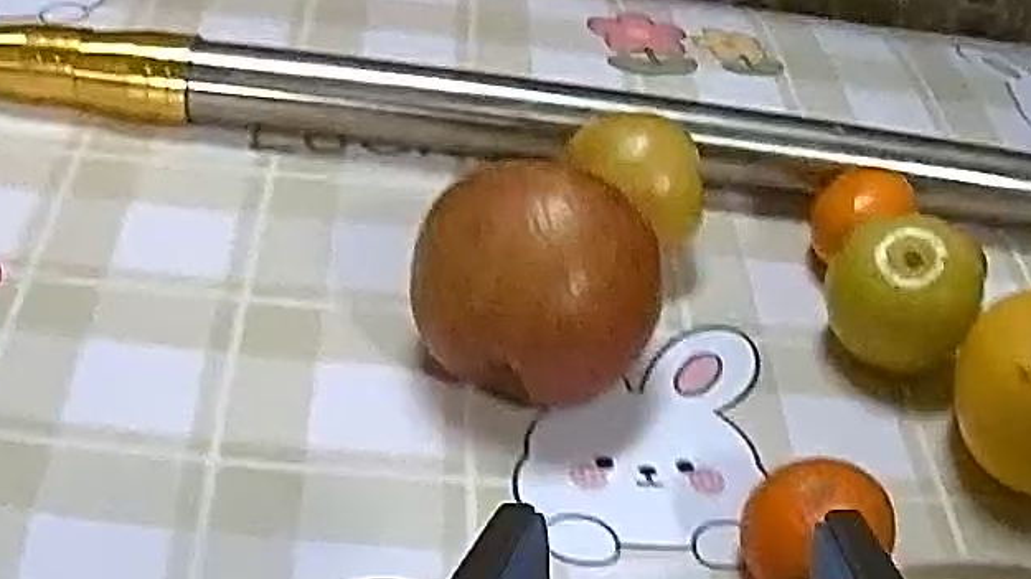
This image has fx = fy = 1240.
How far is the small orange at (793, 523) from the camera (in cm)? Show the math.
Actual size ≈ 3.7 cm
Opposite edges: (739, 544), (885, 490)
Apparent size = √((885 − 739)² + (544 − 490)²) = 156 px
Distance from the camera = focal length × actual size ÷ apparent size = 1240 × 3.7 ÷ 156 = 29.4 cm
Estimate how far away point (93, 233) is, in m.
0.341
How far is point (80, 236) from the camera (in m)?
0.337
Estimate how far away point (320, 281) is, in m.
0.350
